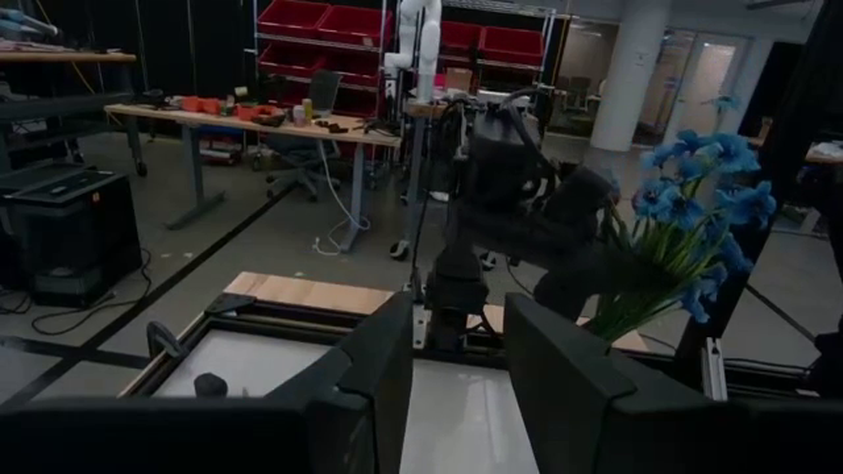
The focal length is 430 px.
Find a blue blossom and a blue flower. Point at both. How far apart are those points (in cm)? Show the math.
Blue blossom: at (739, 159), depth ≈ 33.6 cm
Blue flower: at (680, 210), depth ≈ 34.6 cm
Difference across the image ≈ 5.8 cm
Depth difference = 34.6 - 33.6 = 1.0 cm
Straight-line distance = √(difference across the image² + depth difference²) = √(5.8² + 1.0²) = 5.9 cm
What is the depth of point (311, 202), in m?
3.691
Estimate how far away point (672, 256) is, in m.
0.373
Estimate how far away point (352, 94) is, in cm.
368.8
